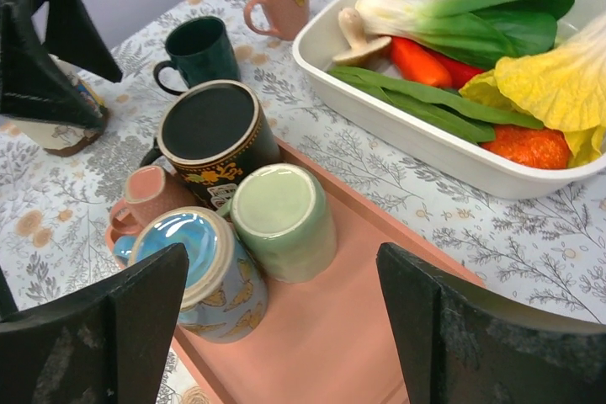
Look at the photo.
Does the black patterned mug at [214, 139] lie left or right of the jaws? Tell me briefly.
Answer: My answer: left.
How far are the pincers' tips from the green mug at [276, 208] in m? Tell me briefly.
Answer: It measures 0.153 meters.
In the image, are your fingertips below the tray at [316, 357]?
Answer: No.
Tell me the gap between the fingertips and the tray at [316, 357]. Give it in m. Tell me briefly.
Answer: Estimated at 0.207 meters.
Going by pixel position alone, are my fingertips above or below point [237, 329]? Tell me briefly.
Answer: In the photo, the fingertips are above point [237, 329].
